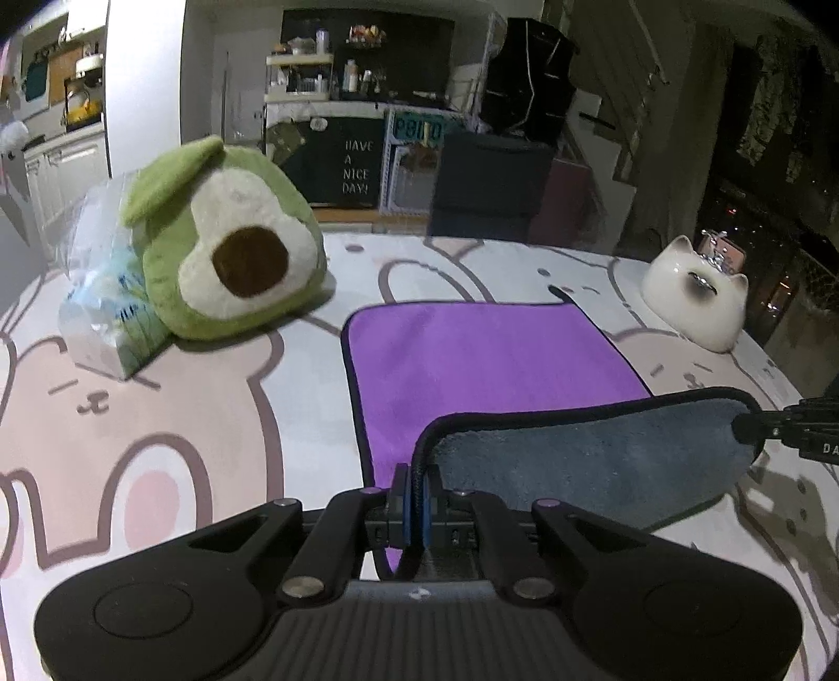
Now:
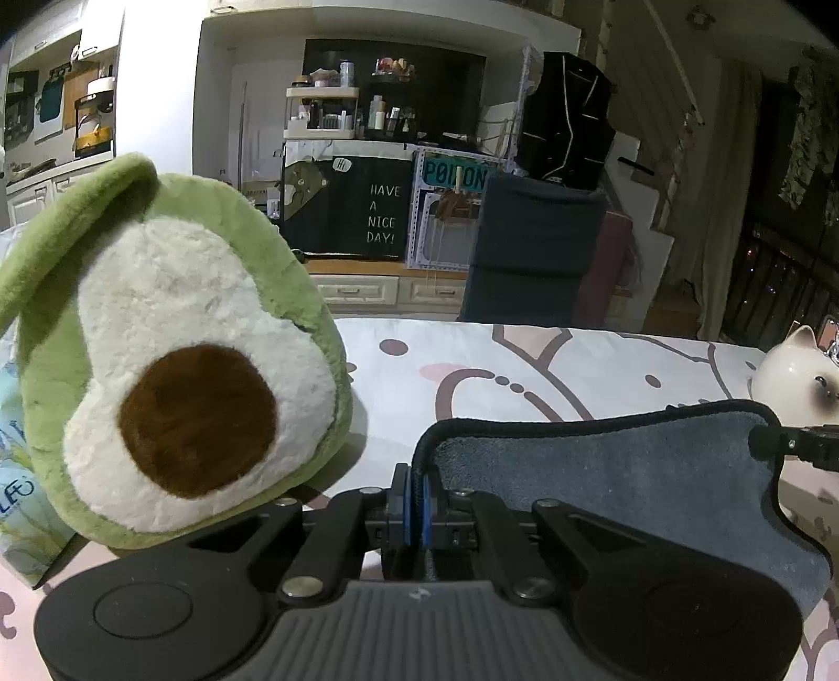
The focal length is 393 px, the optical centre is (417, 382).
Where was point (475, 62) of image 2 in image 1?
[444, 26]
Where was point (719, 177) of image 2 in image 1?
[685, 133]
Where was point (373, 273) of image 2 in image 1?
[349, 220]
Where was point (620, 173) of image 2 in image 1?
[581, 127]
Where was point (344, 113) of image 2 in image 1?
[320, 77]
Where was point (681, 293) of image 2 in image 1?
[647, 241]
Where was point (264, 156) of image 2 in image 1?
[245, 118]
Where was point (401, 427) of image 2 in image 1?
[356, 286]
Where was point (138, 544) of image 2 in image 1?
[208, 330]
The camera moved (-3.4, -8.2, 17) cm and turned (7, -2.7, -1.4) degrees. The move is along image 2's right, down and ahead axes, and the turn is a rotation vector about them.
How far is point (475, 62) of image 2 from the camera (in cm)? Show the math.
Same point in image 1: (444, 26)
Lens distortion: too large to triangulate
Depth by eye: about 152.9 cm
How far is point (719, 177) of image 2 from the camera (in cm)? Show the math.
Same point in image 1: (685, 133)
Lens distortion: too large to triangulate
Depth by eye: about 183.9 cm
